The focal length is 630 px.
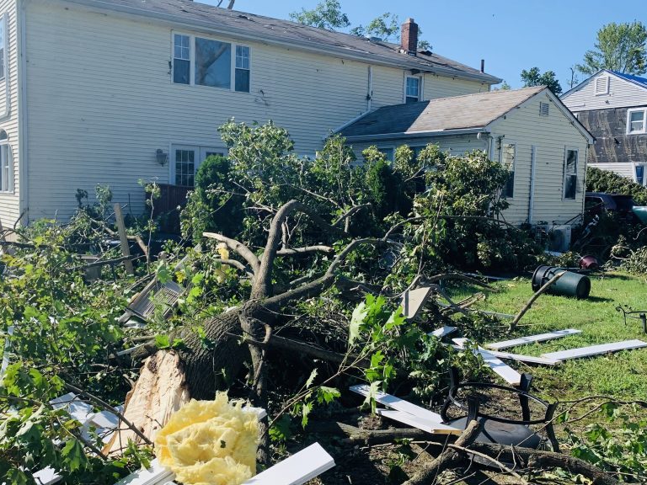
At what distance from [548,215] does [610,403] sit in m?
14.7

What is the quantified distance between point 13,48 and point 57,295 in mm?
11047

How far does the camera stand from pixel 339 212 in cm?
850

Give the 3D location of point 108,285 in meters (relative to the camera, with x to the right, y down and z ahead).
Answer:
(-2.21, 0.45, 6.47)

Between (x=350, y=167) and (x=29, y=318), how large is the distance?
7.43 metres

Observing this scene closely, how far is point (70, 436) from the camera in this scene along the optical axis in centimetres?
273

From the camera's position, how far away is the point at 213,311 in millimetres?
4787

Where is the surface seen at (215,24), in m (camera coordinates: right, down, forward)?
(-2.65, -5.34, 15.45)

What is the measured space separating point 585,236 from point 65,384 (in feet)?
52.7

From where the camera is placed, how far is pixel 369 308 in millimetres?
3507

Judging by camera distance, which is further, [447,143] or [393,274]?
[447,143]

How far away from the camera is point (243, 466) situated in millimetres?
2744

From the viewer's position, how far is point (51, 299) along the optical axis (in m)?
4.70

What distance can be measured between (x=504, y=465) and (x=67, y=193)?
12950 millimetres

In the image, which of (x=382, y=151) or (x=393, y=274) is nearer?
(x=393, y=274)

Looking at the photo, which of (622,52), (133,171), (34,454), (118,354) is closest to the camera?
(34,454)

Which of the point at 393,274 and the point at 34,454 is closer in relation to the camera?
the point at 34,454

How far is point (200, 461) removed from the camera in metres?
2.81

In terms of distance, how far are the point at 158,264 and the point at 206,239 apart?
2545 mm

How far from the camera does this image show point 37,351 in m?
3.76

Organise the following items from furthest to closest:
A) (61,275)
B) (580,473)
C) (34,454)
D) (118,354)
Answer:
1. (61,275)
2. (118,354)
3. (580,473)
4. (34,454)

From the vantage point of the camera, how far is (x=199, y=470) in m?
2.71

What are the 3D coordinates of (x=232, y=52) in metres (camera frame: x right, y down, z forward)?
(-2.34, -4.90, 16.29)
